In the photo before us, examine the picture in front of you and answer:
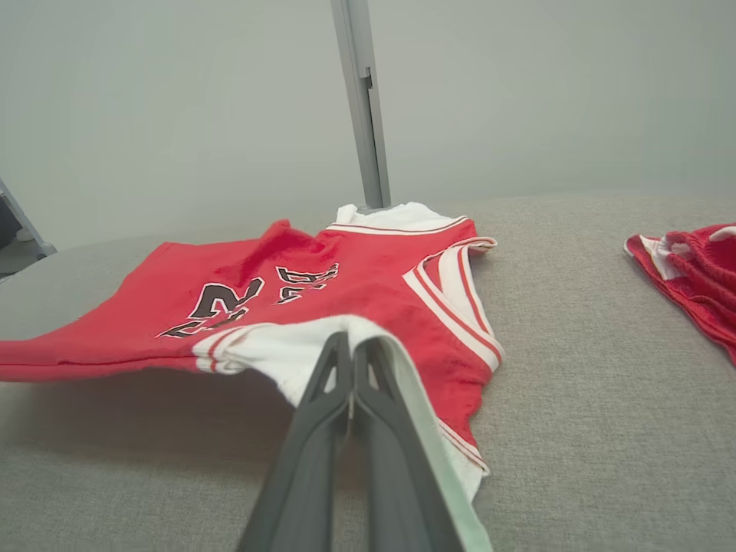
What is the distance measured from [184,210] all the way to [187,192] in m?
0.053

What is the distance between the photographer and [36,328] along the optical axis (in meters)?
0.377

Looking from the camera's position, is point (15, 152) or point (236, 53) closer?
point (236, 53)

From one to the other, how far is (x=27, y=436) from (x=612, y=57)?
2.903 ft

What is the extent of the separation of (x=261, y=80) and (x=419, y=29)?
305 millimetres

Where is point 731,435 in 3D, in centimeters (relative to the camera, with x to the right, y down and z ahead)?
(19.1, 8.3, 19.6)

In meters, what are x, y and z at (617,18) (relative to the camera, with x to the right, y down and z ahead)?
(0.378, -0.390, 0.610)

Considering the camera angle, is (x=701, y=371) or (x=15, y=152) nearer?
(x=701, y=371)

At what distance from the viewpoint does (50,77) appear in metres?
0.790

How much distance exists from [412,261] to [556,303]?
11.7 cm

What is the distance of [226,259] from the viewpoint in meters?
0.392

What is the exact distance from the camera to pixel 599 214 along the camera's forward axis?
41.2cm

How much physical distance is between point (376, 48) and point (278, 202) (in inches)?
14.67

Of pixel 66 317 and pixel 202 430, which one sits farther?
pixel 66 317

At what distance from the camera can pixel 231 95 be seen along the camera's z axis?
76.8 centimetres

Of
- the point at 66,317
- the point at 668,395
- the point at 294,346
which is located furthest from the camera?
the point at 66,317

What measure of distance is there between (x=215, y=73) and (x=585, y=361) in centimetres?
80.8

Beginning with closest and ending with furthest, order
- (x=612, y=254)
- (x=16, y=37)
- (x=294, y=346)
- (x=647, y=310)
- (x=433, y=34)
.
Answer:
(x=294, y=346) < (x=647, y=310) < (x=612, y=254) < (x=433, y=34) < (x=16, y=37)

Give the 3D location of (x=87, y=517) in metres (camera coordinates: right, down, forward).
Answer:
(-0.172, 0.148, 0.205)

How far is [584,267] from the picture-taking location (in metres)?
0.326

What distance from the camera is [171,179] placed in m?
0.889

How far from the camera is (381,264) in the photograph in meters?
0.334

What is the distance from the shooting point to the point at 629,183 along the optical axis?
73.7 cm
